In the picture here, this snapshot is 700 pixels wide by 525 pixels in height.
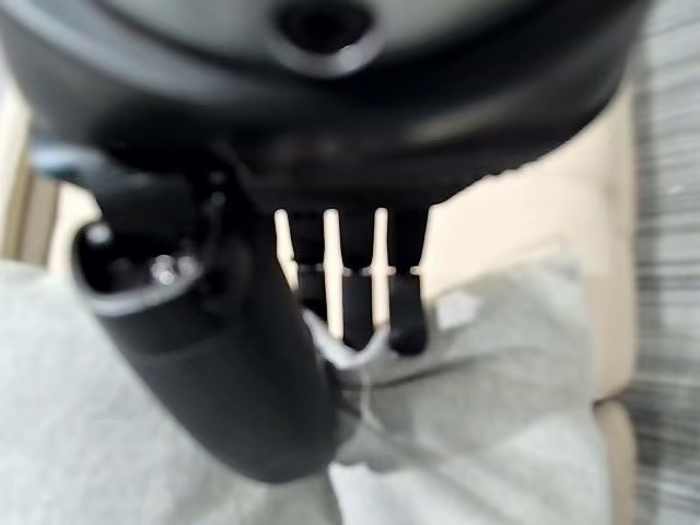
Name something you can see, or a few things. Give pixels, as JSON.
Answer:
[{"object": "grey cloth", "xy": [504, 394]}]

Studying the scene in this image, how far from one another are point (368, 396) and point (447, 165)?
3.62 inches

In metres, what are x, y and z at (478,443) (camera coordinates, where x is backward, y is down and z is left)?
(-0.132, 0.068, -0.052)

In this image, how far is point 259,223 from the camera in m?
0.073

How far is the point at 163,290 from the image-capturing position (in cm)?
6.0

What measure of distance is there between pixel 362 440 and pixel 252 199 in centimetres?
9.7

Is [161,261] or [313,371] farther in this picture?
[313,371]

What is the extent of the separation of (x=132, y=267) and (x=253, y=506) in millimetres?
91

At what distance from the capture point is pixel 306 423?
9.6 cm

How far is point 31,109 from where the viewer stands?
50 millimetres

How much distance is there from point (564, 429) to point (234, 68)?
179mm

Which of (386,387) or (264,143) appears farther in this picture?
(386,387)

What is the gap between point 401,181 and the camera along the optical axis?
0.210 feet

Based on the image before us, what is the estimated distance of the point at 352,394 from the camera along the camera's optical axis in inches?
4.78

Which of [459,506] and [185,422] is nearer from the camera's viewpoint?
[185,422]

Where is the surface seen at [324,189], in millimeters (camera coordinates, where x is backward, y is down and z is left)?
(-65, -17, 5)

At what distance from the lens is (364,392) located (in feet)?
0.405

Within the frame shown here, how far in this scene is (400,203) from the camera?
0.076m
